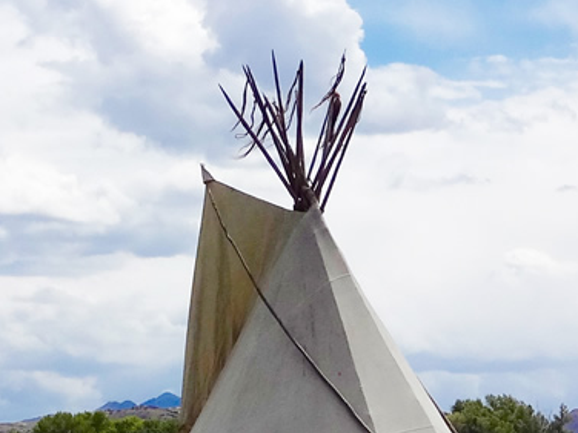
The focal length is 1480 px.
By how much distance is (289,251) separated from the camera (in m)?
11.3

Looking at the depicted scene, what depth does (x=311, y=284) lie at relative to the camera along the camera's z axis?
11061 mm

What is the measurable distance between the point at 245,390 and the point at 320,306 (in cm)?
83

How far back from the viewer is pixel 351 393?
34.4 ft

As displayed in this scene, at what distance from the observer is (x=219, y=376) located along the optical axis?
1140 cm

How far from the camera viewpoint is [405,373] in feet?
35.7

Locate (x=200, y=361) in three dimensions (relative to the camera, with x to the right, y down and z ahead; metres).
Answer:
(-0.70, 1.17, 11.94)

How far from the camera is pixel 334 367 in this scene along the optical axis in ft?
34.8

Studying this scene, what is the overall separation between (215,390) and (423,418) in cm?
163

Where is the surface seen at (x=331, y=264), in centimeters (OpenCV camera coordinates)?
(32, 37, 1117)

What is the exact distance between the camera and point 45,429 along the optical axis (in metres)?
70.3

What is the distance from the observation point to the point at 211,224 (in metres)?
12.0

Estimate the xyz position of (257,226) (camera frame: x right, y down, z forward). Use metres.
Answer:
(-0.24, 0.08, 11.54)

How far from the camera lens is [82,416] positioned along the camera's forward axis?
72153mm
